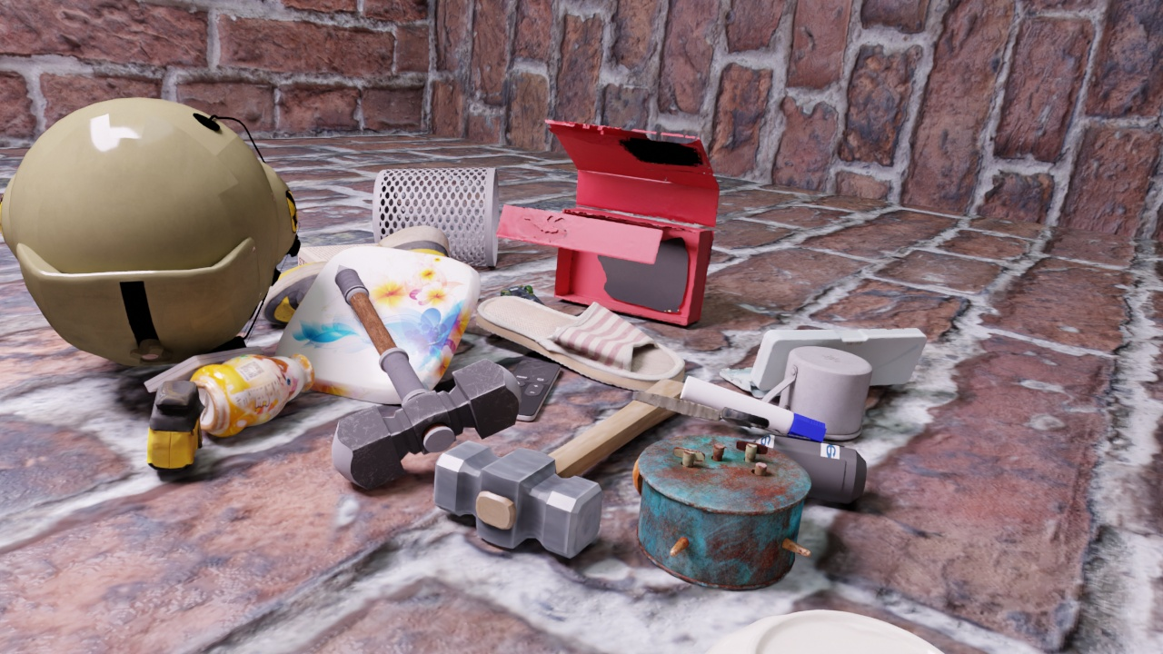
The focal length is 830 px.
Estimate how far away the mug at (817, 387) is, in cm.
81.4
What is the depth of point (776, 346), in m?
0.875
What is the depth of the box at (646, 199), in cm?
109.0
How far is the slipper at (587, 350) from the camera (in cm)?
94.1
